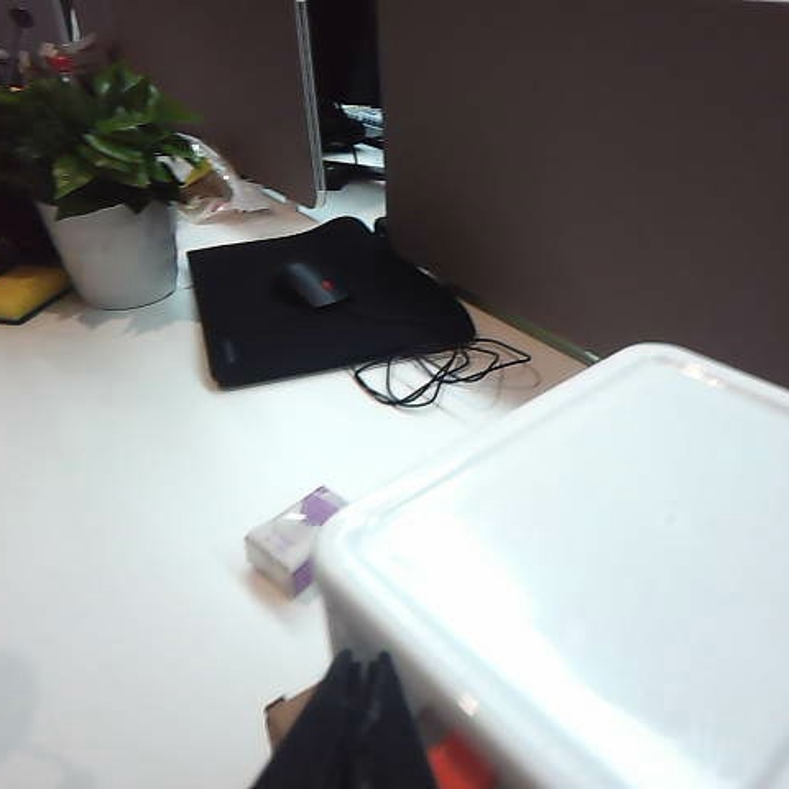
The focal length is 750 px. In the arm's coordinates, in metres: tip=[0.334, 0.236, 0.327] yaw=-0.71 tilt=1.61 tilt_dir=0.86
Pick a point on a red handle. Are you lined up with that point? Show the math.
Red handle: at (454, 763)
Going straight down, the gripper lands: below the picture
Gap right in the picture: about 0.013 m
Gap up in the picture: about 0.047 m
Picture right, in the arm's axes = (cos(yaw), sin(yaw)) = (cos(-0.71), sin(-0.71)) = (0.758, -0.652)
Picture up, in the arm's axes = (-sin(yaw), cos(yaw)) = (0.652, 0.758)
Move = gap right * picture right + gap up * picture up = 0.013 * (0.758, -0.652) + 0.047 * (0.652, 0.758) = (0.040, 0.027) m
New position = tip + move = (0.334, 0.236) + (0.040, 0.027) = (0.374, 0.263) m
Length of the move = sqrt(0.040^2 + 0.027^2) = 0.048 m
Lined up (within 0.02 m)? 0.048 >= 0.02, so no
